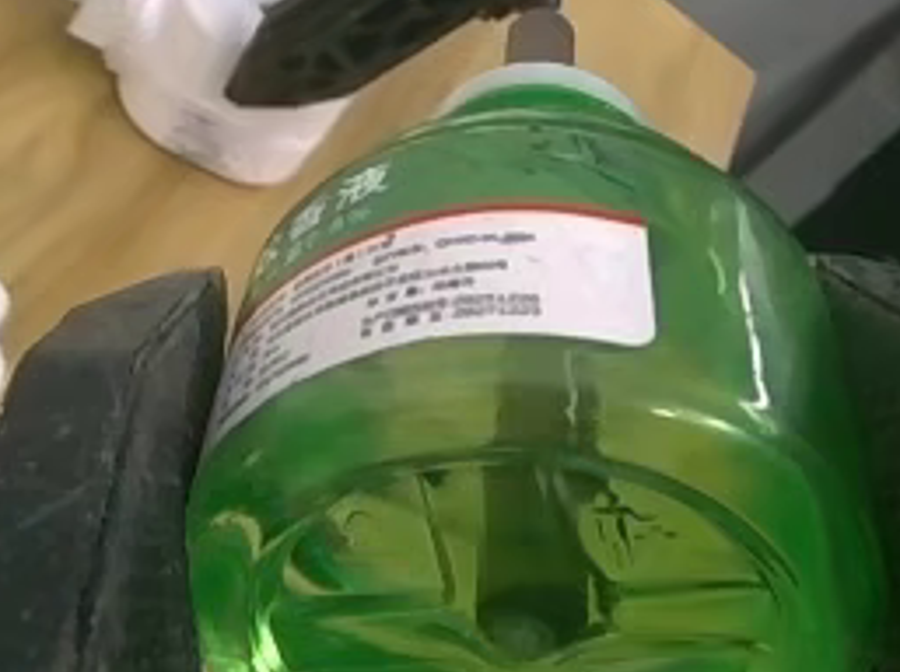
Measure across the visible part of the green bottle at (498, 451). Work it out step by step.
Actual span ≈ 4.0 cm
Opposite edges: (192, 508), (843, 388)
Apparent span = sqrt((843 - 192)^2 + (508 - 388)^2) = 662 px
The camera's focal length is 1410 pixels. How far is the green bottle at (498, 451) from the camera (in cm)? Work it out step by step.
Depth = focal length * actual span / apparent span = 1410 * 4.0 / 662 = 8.5 cm
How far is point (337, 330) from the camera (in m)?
0.082
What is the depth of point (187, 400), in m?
0.087
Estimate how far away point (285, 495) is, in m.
0.080
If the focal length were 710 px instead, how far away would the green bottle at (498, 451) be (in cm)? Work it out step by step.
Depth = focal length * actual span / apparent span = 710 * 4.0 / 662 = 4.3 cm
